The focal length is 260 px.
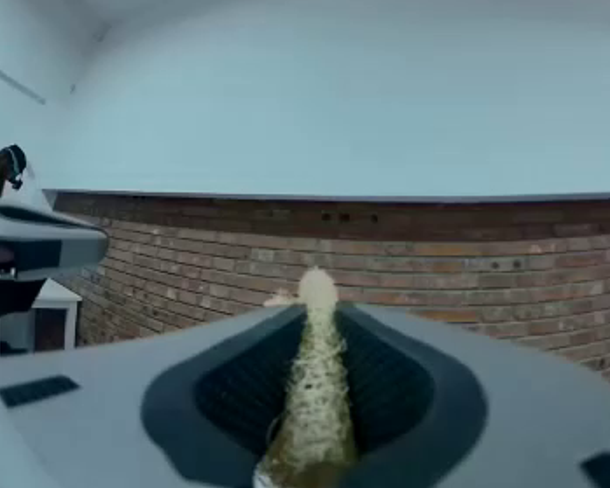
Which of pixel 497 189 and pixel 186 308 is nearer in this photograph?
pixel 497 189

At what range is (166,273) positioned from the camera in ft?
4.103

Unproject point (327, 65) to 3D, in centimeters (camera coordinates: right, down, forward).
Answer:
(9.1, -75.8, 95.6)

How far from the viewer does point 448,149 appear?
0.793 m

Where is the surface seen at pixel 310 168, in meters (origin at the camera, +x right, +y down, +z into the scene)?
(0.018, -0.272, 0.937)

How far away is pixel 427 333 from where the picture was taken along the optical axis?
89 millimetres

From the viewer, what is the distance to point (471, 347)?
0.075 metres

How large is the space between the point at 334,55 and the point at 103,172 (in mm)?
1438

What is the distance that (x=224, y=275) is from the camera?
1.154 metres

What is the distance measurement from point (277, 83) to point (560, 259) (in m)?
1.375

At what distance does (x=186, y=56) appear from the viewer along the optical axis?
1.237m

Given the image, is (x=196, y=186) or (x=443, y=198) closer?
(x=443, y=198)

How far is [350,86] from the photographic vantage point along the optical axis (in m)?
0.918

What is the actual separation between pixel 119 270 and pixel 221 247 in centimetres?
69.4

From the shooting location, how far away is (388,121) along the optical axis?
0.862m

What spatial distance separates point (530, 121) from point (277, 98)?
3.388 ft

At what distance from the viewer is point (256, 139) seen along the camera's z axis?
3.348 ft

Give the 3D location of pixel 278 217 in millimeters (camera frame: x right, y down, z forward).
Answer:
(-110, -107, 1107)

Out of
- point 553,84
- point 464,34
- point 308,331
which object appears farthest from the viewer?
point 464,34

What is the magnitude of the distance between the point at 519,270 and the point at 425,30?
3.518ft

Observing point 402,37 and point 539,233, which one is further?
point 402,37

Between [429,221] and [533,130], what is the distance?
0.527 metres

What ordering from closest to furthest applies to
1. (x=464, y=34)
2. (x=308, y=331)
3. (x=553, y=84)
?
1. (x=308, y=331)
2. (x=553, y=84)
3. (x=464, y=34)
